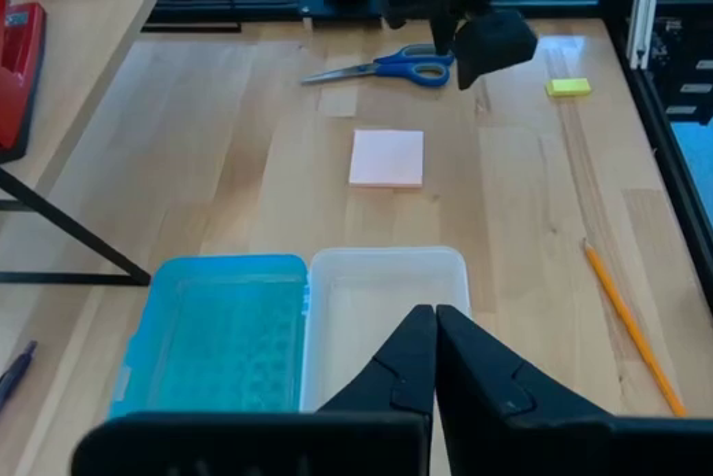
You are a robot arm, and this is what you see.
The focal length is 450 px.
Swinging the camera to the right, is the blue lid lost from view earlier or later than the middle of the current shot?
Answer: Earlier
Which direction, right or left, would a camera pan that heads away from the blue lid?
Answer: Right
